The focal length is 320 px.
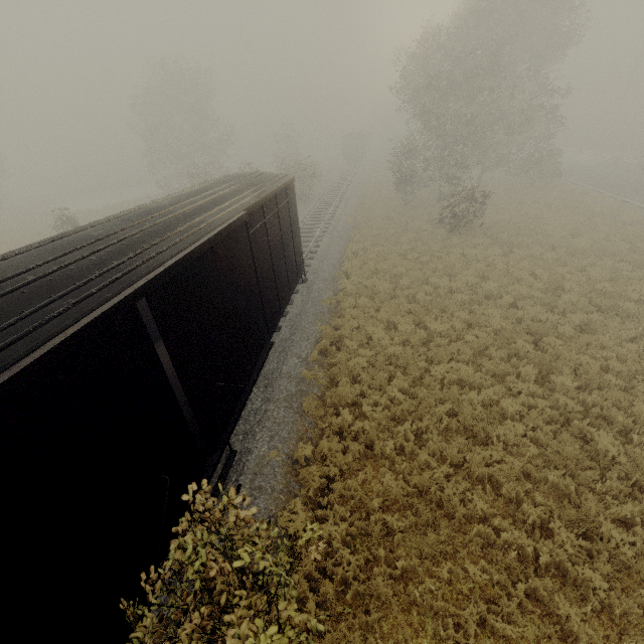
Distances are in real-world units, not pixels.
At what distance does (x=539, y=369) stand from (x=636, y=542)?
186 inches

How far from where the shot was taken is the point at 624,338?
10.5 m

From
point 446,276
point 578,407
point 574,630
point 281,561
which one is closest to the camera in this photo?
point 281,561

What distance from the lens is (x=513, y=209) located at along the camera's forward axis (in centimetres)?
2348

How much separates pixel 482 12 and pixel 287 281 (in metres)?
27.2

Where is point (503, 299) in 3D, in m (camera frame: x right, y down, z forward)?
(7.15, -0.89, 12.67)

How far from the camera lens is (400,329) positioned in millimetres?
11789

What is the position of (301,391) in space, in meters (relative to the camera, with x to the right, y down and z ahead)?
(-0.59, 2.00, 9.20)

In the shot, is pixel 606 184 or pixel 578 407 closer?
pixel 578 407

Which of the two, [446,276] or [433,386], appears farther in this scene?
[446,276]

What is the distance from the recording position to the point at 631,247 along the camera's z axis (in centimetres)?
1584

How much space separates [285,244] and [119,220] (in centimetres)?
538

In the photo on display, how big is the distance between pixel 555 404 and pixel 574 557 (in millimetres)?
3831

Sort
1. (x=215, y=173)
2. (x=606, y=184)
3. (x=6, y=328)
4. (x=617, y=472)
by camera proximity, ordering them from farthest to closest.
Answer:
(x=215, y=173)
(x=606, y=184)
(x=617, y=472)
(x=6, y=328)

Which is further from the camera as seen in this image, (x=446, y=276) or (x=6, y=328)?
(x=446, y=276)

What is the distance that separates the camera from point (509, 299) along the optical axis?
41.3ft

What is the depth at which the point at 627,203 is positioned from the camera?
23.1 meters

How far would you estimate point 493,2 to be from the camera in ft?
73.2

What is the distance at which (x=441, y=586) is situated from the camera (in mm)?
5555

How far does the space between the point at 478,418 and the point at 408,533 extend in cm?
350
